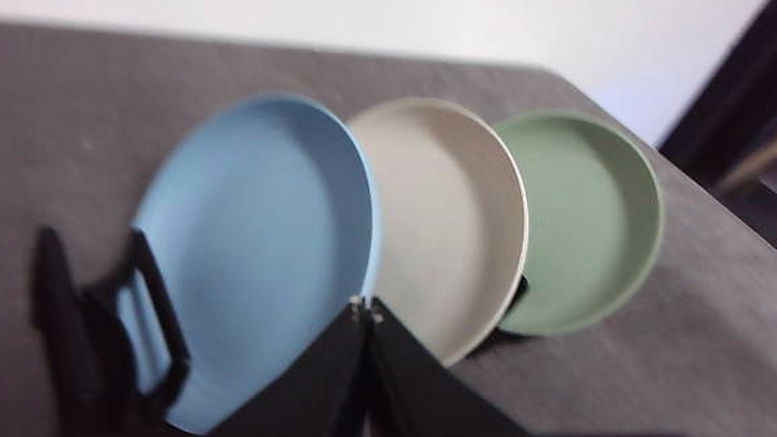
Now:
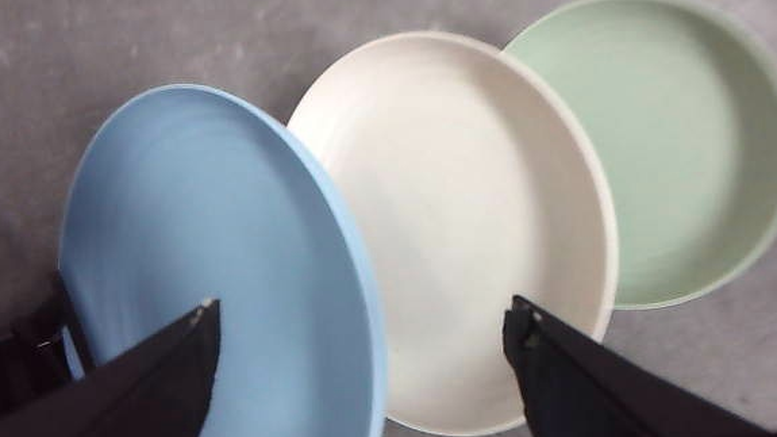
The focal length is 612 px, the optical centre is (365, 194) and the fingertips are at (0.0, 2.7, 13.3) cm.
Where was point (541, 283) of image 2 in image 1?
[483, 265]
